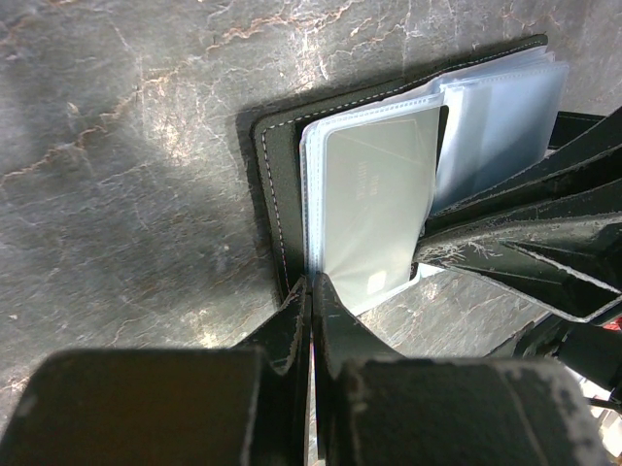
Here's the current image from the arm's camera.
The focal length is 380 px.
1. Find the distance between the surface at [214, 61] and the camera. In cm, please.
Depth: 9.9 cm.
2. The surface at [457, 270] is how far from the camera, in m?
Somewhere near 0.171 m.
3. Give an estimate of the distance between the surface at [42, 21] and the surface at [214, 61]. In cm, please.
Around 3.7 cm, point to point.
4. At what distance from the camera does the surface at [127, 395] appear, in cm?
About 3.1 cm from the camera.
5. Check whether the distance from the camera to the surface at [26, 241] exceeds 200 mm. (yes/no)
No.
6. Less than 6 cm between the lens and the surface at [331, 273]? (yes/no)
No.
